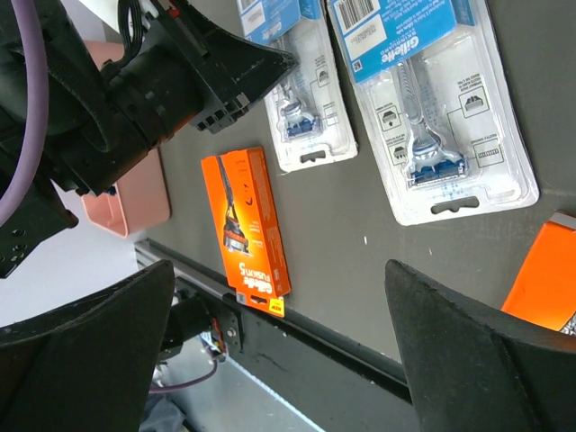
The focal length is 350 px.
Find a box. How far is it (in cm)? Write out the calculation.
Pixel: (235, 175)
Edge pixels: (231, 152), (263, 309)
Span in pixels = sqrt((263 - 231)^2 + (309 - 152)^2) = 160 px
Actual span: about 20.2 cm
Distance = focal length * actual span / span in pixels = 350 * 20.2 / 160 = 44.2 cm
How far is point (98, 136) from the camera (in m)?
0.213
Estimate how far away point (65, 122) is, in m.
0.191
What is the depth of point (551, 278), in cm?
20.7
